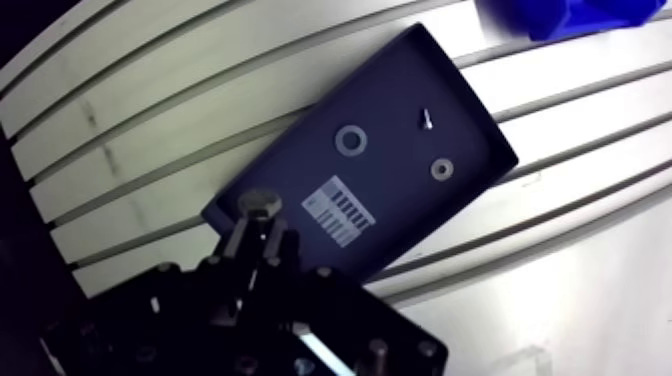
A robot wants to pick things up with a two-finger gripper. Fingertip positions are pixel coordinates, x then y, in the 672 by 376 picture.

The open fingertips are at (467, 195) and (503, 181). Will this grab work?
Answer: No

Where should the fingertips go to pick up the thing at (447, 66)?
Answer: [[292, 103], [318, 131]]

